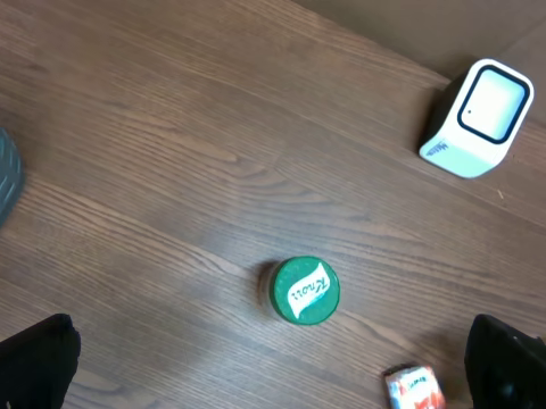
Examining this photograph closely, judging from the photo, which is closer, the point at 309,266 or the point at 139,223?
the point at 309,266

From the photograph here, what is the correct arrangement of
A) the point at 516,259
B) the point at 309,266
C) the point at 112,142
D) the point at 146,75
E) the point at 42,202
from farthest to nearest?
the point at 516,259
the point at 146,75
the point at 112,142
the point at 42,202
the point at 309,266

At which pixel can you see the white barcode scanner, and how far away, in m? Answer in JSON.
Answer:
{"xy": [477, 117], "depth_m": 0.463}

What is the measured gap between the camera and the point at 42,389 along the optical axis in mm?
79

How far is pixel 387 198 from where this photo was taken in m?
0.489

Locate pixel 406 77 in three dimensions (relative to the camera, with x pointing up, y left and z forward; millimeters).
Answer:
(184, -193, 542)

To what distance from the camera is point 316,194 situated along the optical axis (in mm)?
468

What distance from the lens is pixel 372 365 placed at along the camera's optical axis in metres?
0.434

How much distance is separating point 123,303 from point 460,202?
0.447m

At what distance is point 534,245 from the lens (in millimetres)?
524

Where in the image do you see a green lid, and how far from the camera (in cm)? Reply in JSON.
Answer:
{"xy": [303, 291], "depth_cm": 34.8}

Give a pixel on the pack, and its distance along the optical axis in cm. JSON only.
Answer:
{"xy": [414, 390], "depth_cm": 41.6}

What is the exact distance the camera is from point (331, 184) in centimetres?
47.6

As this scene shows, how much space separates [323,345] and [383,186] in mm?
216

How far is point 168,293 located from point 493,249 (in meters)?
0.426

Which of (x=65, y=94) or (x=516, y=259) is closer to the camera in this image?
(x=65, y=94)

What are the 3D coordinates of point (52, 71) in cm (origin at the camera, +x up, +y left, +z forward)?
(16.1, 26.4, 42.9)

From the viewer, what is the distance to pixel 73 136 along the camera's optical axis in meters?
0.416

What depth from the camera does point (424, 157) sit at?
51.1 cm

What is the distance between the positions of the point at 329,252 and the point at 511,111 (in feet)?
0.935
